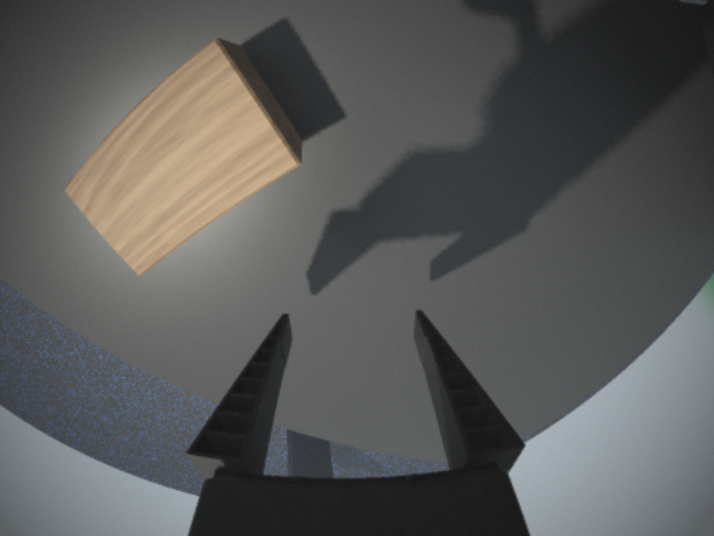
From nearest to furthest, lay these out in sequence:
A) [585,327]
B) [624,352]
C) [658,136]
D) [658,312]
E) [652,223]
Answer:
[658,136], [652,223], [585,327], [658,312], [624,352]

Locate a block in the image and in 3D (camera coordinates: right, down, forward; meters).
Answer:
(186, 156), at (-0.061, -0.040, 0.098)

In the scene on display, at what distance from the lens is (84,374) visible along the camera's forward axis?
5.080 feet

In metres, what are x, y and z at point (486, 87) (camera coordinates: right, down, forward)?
(0.067, -0.093, 0.137)

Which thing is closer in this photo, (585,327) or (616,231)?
(616,231)

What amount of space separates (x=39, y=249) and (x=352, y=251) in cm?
22.2

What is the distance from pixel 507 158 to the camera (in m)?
0.161

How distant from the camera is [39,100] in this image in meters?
0.094

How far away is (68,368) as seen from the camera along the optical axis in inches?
59.11

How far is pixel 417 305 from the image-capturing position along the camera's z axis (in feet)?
0.709

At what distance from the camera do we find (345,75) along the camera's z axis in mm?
127

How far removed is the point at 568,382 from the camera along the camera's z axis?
0.356m

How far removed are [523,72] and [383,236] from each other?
0.124 metres

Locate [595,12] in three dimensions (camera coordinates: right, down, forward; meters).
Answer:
(0.145, -0.153, 0.108)

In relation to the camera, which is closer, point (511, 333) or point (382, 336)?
point (382, 336)

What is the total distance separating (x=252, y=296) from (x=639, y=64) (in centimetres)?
31.5

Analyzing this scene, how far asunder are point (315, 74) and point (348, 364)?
0.202m

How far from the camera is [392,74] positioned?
0.129 metres
